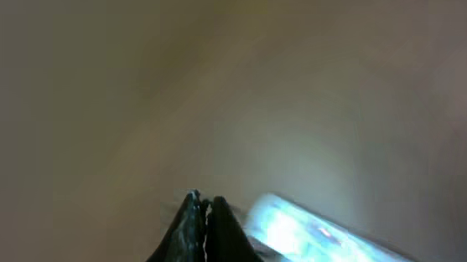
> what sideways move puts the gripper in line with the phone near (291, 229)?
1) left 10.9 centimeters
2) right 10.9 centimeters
2
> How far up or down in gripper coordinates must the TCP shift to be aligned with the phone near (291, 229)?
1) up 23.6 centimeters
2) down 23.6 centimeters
2
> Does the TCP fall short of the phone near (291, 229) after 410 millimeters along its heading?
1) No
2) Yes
1
